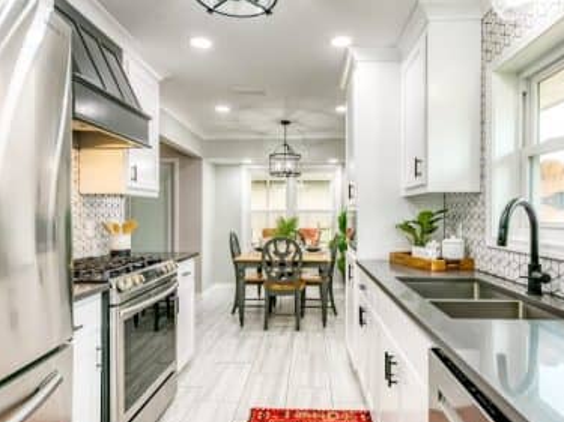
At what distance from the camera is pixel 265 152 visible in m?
7.15

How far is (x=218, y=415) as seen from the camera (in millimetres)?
2606

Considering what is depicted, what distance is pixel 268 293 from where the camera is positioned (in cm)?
465

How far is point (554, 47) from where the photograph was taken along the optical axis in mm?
1906

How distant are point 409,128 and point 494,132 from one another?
2.34 ft

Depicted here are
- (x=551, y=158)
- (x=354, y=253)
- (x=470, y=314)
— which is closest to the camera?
(x=470, y=314)

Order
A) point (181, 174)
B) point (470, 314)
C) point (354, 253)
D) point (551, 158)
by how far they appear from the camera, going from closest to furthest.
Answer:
point (470, 314) → point (551, 158) → point (354, 253) → point (181, 174)

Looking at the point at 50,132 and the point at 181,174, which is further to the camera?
the point at 181,174

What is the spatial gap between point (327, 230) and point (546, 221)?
530cm

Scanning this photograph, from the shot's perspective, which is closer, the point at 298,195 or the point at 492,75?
the point at 492,75

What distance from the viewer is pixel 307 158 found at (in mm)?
7078

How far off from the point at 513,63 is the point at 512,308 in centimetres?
131

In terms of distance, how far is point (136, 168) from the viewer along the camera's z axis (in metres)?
3.21

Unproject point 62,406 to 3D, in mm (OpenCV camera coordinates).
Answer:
(-604, 542, 1190)

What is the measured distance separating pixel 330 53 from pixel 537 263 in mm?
2342

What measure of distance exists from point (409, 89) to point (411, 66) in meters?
0.15

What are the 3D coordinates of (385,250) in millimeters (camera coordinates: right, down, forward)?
(801, 301, 3162)

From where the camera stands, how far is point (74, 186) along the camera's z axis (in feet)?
9.42

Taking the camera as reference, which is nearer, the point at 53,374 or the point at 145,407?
the point at 53,374

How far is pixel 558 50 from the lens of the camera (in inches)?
74.6

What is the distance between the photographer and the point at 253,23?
9.27ft

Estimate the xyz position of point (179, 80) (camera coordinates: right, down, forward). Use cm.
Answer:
(-96, -124, 408)

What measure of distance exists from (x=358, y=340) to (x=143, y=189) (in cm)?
200
